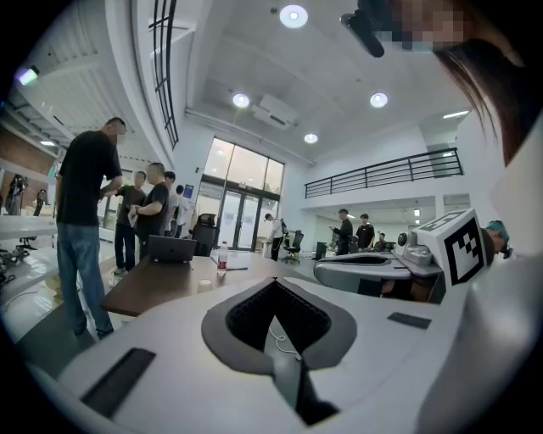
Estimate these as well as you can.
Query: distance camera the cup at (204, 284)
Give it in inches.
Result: 17.7 inches
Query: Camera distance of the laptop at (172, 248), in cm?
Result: 68.4 centimetres
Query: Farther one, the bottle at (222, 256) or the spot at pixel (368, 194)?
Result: the spot at pixel (368, 194)
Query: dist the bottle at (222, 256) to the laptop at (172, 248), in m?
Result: 0.334 metres
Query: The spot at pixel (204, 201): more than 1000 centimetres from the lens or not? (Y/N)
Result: N
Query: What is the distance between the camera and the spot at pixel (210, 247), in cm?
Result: 157.2 centimetres
